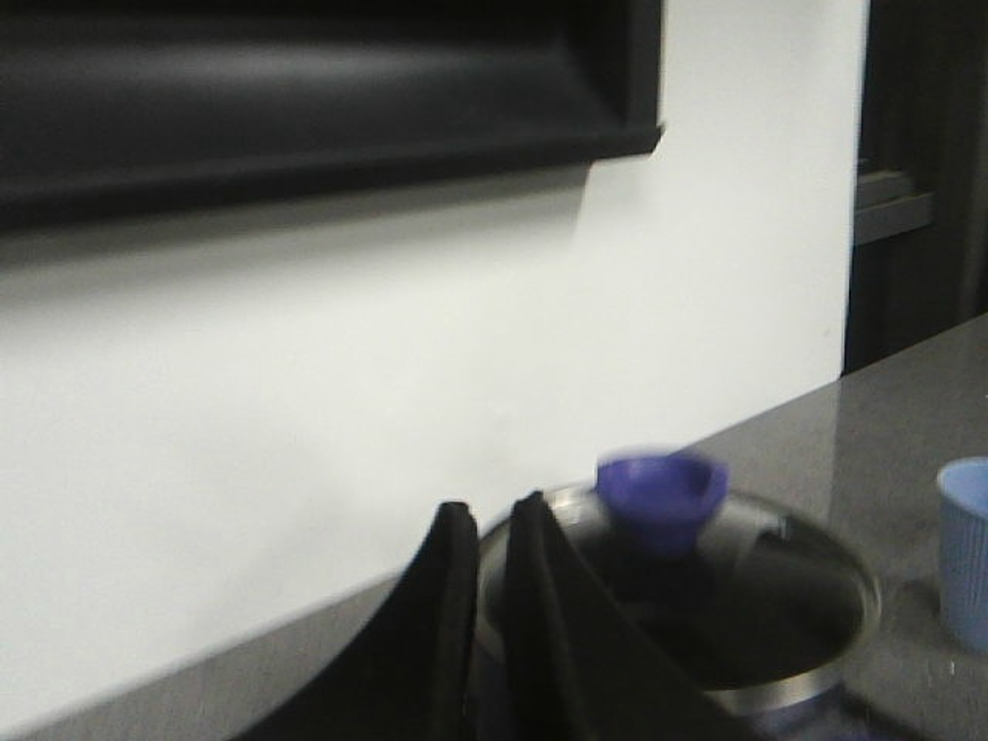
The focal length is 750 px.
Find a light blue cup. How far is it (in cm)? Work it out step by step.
Location: (962, 479)
Edge pixels: (962, 459), (962, 642)
Span in the image = 642 − 459 = 183 px
Actual span ≈ 11.5 cm
Distance = focal length × actual span ÷ span in the image = 750 × 11.5 ÷ 183 = 47.1 cm
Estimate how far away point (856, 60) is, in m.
0.765
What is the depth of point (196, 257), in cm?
44.1
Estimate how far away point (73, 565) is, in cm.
44.2
